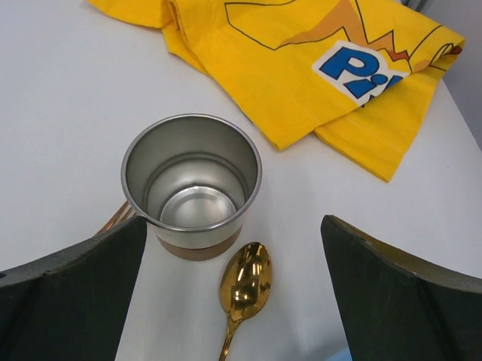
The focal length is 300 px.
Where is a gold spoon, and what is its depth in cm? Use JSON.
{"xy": [245, 286], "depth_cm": 18.7}
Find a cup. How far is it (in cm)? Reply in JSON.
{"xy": [193, 171], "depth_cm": 22.5}
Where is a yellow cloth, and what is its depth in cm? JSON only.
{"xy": [302, 64], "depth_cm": 31.0}
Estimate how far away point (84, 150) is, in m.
0.258
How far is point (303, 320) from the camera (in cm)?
20.5
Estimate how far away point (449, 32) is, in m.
0.315
